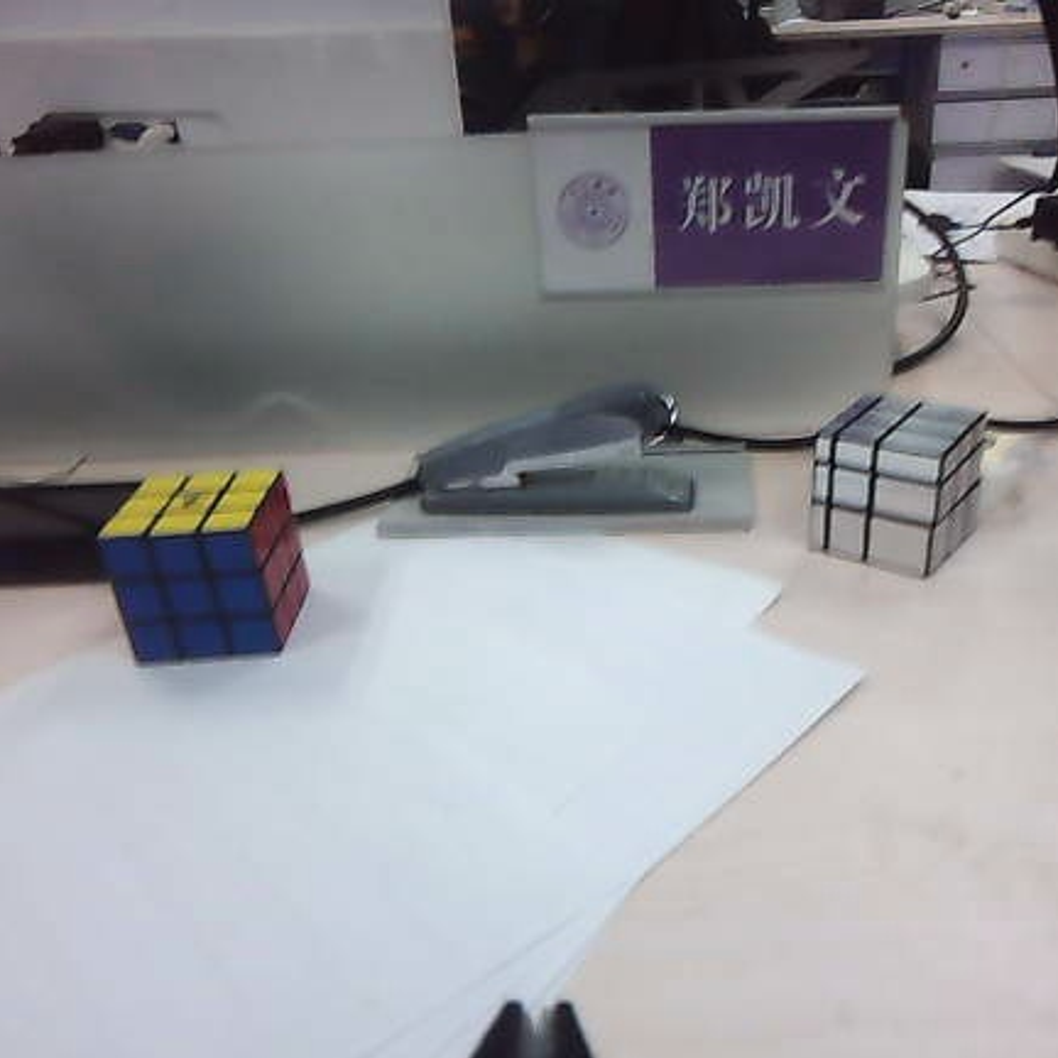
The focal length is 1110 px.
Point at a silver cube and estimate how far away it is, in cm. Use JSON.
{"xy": [900, 481], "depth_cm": 46.4}
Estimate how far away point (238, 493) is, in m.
0.444
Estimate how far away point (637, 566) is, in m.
0.497
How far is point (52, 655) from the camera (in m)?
0.453
